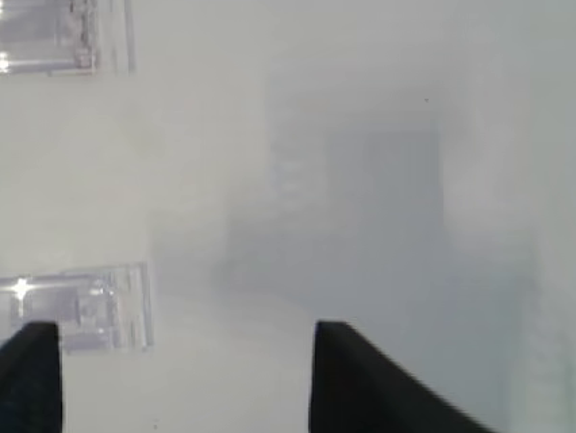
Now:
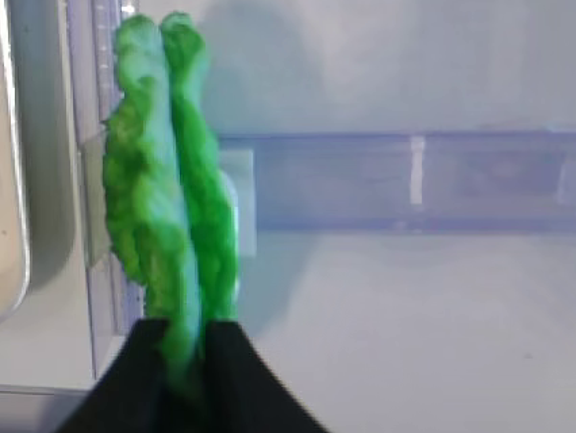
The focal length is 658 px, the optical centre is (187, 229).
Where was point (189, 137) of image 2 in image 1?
out of view
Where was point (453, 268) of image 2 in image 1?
hidden
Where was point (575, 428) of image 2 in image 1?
out of view
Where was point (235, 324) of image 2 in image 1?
on the gripper
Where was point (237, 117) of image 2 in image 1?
out of view
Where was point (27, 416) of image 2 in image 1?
out of view
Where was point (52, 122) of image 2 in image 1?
out of view
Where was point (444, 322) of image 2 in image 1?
hidden
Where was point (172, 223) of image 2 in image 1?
out of view
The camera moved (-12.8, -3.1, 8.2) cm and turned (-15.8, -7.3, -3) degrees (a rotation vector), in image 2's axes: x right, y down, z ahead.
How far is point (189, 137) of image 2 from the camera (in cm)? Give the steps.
Match in image 1: out of view, so can't triangulate
Estimated depth ≈ 12.5 cm
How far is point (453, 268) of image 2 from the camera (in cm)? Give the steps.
Match in image 1: hidden, so can't triangulate
Estimated depth ≈ 22.5 cm
